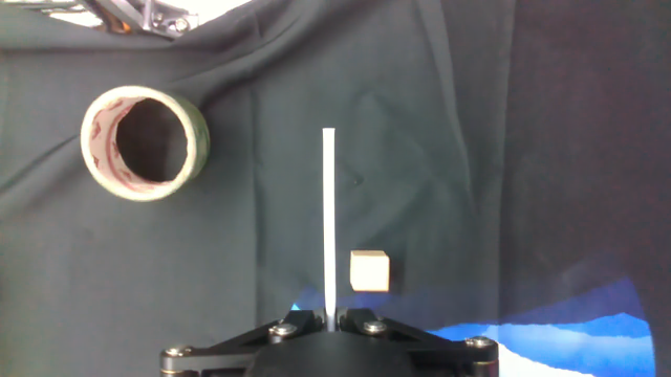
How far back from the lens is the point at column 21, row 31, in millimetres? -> About 413 millimetres
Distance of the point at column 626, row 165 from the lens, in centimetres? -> About 46 centimetres
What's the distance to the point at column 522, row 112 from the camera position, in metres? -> About 0.45 metres
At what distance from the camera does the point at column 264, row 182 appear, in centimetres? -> About 44 centimetres
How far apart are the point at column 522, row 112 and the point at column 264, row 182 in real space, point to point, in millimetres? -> About 254 millimetres
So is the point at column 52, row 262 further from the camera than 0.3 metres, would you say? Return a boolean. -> True
